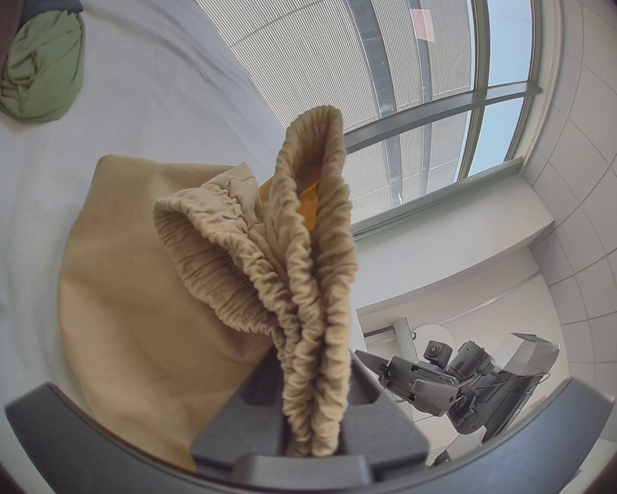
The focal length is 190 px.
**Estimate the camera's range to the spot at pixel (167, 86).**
19.5 cm

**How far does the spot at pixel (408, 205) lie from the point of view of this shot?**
183.1 cm

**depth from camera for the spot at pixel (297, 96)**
95.9 cm

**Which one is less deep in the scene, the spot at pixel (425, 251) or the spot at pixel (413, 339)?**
The spot at pixel (425, 251)

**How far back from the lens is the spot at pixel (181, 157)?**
21.1 cm

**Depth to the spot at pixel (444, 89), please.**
96.6 cm

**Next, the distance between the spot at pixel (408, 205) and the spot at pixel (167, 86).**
208.4 cm

